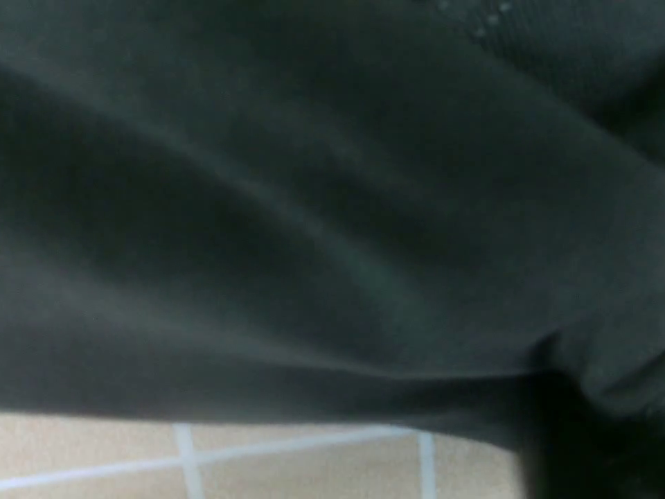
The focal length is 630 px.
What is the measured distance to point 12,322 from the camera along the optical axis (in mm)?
108

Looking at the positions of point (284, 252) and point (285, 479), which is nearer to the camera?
point (284, 252)

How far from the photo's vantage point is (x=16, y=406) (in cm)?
11.7

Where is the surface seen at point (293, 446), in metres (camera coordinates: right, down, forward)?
(-0.008, 0.040, 0.127)

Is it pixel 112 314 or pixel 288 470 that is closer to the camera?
pixel 112 314

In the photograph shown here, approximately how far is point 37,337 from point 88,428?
0.022 meters

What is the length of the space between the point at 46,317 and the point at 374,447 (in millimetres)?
66

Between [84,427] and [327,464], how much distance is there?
0.154 feet

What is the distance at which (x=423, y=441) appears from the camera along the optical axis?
128mm

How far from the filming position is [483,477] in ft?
0.435

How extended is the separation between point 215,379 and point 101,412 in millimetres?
22

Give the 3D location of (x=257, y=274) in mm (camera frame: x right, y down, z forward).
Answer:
(-12, 4, 105)

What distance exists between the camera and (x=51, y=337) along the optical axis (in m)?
0.110

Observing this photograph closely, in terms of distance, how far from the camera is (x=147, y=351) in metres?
0.113

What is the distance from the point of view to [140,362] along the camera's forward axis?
114mm

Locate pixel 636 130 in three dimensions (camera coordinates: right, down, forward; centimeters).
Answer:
(5.1, -2.0, 10.3)

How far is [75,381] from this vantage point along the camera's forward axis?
0.115m

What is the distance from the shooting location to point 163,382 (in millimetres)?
116

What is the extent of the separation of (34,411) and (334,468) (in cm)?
5.7

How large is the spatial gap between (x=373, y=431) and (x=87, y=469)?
0.055m
